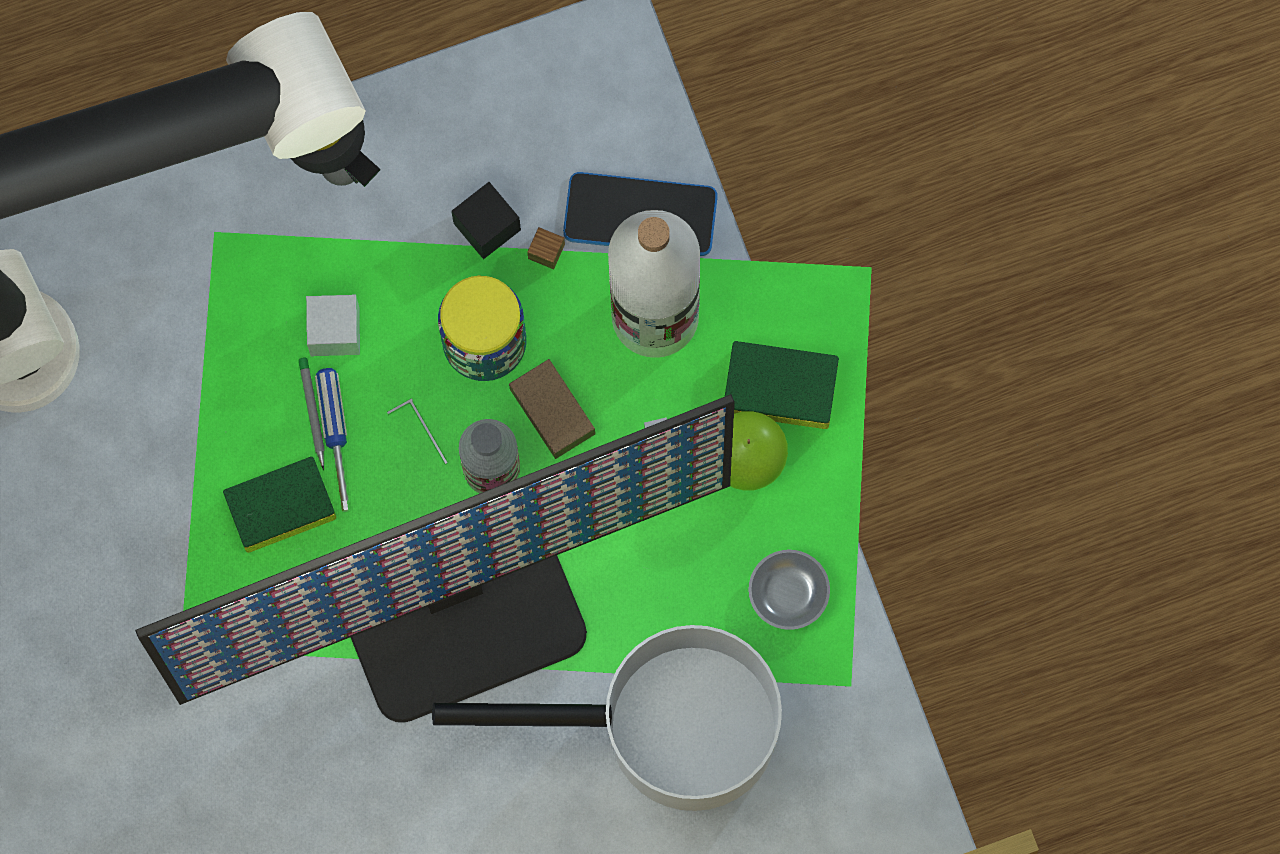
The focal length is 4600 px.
- depth of the pen near (x=312, y=409): 4.60m.
- 3D distance between the bottle near (x=654, y=283) and the pen near (x=312, y=409): 0.42m.
- the point at (x=752, y=463) range from camera: 4.52m.
- straight-line distance the point at (x=23, y=444) to the bowl near (x=789, y=589): 0.78m.
- camera-to-bottle near (x=654, y=283) distance: 4.38m.
- which farther the point at (x=23, y=444) vs the point at (x=136, y=87): The point at (x=136, y=87).
